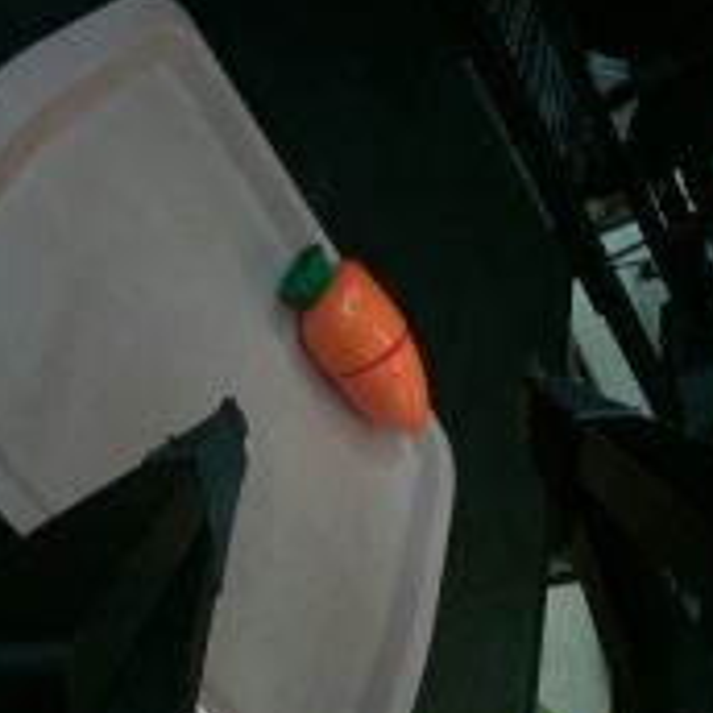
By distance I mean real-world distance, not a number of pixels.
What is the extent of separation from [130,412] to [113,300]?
1.26 inches

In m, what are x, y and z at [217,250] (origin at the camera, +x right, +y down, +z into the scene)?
(-0.060, -0.035, 0.282)

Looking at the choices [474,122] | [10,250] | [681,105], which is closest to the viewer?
[10,250]

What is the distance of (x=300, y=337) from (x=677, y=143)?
23.78 inches

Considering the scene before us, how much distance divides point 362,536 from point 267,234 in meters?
0.116

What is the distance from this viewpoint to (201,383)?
0.866 ft

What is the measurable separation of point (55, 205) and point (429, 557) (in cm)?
20.6

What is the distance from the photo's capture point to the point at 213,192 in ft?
0.941

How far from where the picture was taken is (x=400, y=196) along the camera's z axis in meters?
0.400

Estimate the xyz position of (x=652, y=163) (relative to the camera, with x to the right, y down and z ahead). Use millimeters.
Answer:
(351, -171, 750)

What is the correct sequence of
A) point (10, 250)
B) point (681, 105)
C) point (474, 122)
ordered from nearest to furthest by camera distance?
point (10, 250) < point (474, 122) < point (681, 105)

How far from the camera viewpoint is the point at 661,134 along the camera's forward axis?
732 mm

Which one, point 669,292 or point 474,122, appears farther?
point 669,292

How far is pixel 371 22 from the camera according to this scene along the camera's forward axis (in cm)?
41.6

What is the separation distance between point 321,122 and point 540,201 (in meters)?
0.271

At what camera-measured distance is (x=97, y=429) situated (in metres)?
0.230

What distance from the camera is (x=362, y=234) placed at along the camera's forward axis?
1.197 ft

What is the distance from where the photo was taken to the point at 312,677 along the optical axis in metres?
0.274

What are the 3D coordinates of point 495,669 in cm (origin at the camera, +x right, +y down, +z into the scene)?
(7.8, 13.2, 37.0)

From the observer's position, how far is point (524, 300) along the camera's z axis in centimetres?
49.4

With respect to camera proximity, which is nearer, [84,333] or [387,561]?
[84,333]

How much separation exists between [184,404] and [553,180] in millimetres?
433

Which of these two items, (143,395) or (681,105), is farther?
(681,105)
